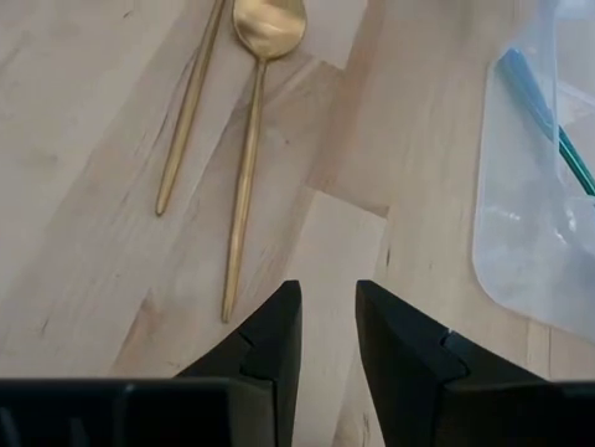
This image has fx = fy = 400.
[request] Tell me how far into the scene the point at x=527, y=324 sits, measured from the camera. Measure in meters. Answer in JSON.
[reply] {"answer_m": 0.210}
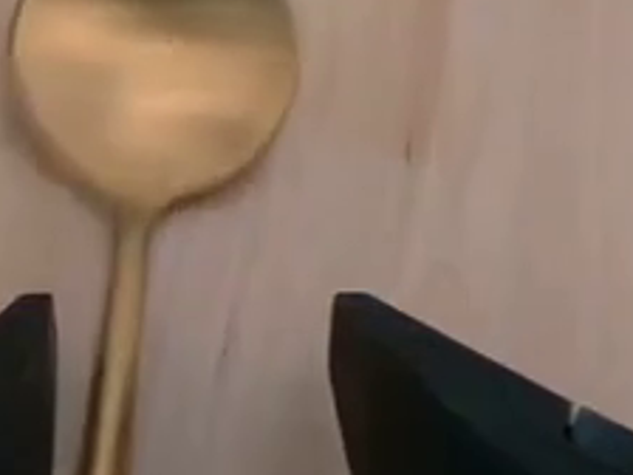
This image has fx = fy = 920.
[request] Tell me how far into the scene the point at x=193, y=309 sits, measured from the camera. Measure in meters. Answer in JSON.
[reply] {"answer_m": 0.120}
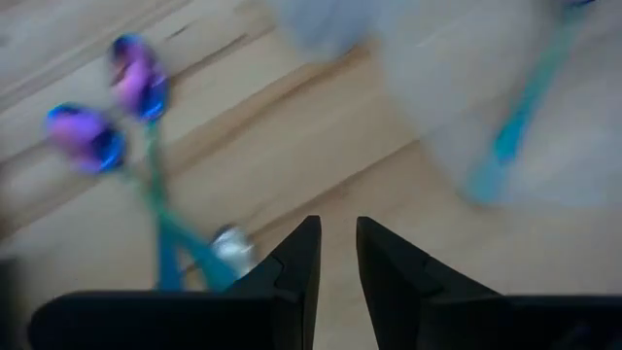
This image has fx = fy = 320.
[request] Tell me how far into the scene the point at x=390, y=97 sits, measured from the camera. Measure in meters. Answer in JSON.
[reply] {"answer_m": 0.216}
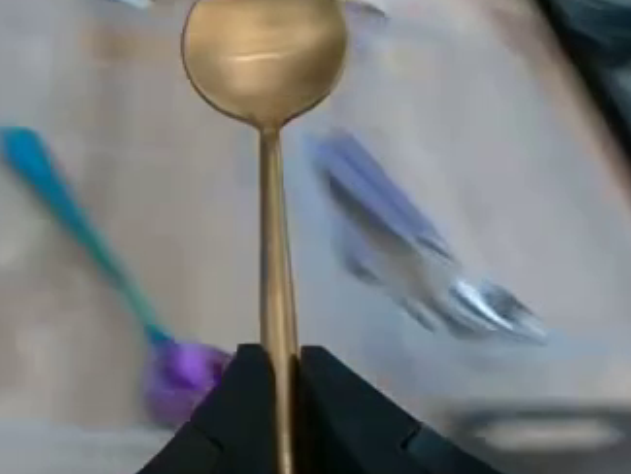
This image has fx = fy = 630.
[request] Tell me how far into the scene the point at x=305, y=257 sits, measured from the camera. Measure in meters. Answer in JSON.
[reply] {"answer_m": 0.331}
